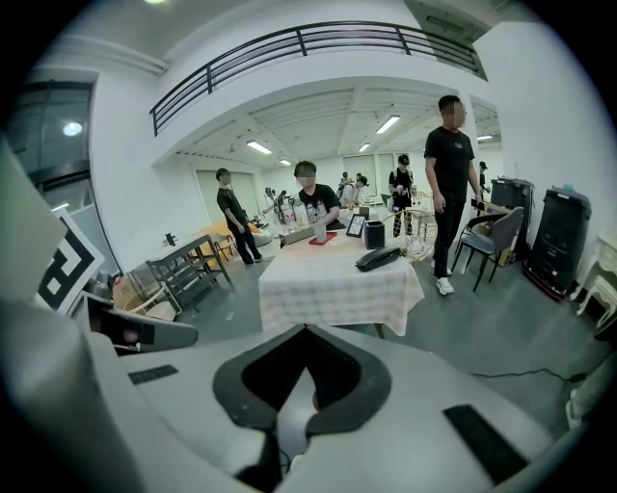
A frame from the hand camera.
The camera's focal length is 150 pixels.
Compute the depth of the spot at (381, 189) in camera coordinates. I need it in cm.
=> 538
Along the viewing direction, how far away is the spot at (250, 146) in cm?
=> 340
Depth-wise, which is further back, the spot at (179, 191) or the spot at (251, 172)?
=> spot at (251, 172)
